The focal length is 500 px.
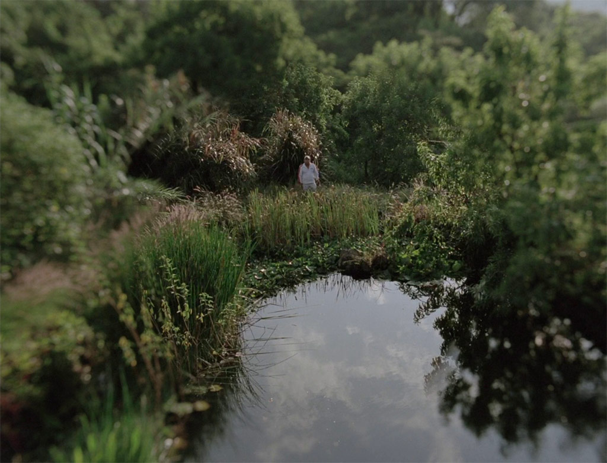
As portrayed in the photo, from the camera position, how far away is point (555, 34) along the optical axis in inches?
133

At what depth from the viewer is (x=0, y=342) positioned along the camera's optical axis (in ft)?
8.14

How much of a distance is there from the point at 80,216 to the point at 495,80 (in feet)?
9.31

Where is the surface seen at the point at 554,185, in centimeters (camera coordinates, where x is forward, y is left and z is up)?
(306, -154, 28)

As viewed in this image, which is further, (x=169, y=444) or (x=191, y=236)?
(x=191, y=236)

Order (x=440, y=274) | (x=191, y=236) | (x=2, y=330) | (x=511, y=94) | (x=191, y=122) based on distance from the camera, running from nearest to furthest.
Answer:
1. (x=2, y=330)
2. (x=511, y=94)
3. (x=191, y=236)
4. (x=440, y=274)
5. (x=191, y=122)

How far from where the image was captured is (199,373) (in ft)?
13.3

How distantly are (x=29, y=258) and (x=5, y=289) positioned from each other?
19 centimetres

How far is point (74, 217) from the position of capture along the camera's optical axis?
2711 mm

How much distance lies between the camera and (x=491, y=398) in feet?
12.3

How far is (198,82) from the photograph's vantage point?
159 inches

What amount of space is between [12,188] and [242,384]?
2.33 metres

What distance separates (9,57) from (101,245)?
3.89 feet

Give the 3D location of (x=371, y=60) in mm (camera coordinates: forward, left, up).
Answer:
(7867, -1082, 2708)

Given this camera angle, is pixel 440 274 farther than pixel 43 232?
Yes

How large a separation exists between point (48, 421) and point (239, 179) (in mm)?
6380

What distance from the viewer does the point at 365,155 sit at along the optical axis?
395 inches

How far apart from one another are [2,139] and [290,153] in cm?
769

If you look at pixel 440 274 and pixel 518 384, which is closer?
pixel 518 384

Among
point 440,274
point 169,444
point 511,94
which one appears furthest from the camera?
point 440,274

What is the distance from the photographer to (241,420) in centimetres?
365

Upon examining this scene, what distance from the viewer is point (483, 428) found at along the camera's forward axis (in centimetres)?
348

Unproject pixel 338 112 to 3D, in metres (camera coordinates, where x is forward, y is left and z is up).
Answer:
(10.39, -0.72, 2.49)
